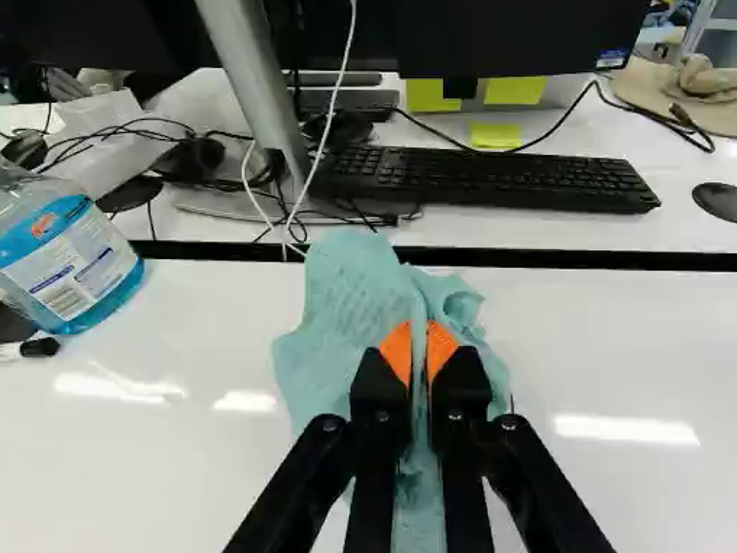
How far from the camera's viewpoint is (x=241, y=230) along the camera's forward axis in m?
0.459

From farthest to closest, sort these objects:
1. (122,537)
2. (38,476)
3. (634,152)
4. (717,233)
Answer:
(634,152), (717,233), (38,476), (122,537)

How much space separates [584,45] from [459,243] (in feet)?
0.849

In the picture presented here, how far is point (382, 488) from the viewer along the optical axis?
0.334 feet

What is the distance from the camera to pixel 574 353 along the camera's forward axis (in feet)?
0.964

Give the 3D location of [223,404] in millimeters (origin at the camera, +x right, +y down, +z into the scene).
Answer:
(-121, 108, 310)

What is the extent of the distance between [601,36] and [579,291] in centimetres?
28.2

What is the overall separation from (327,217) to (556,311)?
0.291 meters

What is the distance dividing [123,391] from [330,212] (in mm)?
276

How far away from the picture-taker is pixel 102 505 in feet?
0.879

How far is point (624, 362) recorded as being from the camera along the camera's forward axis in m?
0.281

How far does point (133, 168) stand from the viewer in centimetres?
55.7

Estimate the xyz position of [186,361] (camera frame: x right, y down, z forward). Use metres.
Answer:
(-0.166, 0.078, 0.345)

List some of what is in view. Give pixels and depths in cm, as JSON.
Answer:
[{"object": "towel", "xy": [342, 316], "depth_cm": 19.4}, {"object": "keyboard", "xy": [481, 180], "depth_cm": 43.2}]

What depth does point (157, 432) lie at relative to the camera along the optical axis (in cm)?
30.2

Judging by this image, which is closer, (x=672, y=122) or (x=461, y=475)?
(x=461, y=475)

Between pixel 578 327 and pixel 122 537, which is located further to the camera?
pixel 578 327

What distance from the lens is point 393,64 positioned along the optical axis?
1.326 ft
